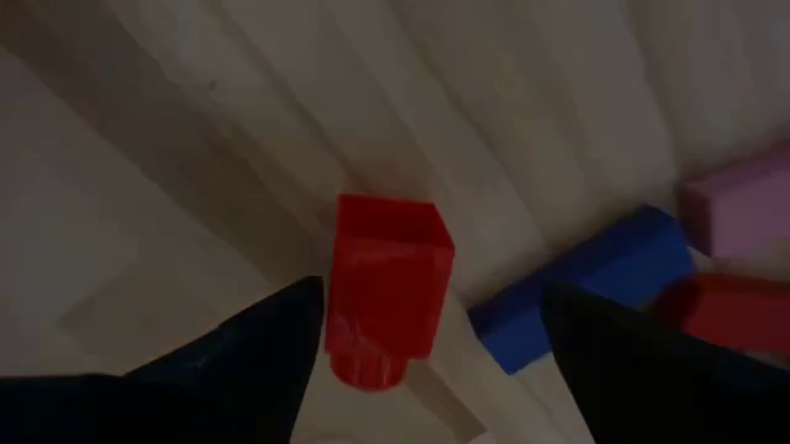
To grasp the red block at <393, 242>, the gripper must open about thirty-one millimetres.
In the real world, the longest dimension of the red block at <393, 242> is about fifty-eight millimetres.
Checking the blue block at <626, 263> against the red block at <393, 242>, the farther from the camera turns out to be the blue block.
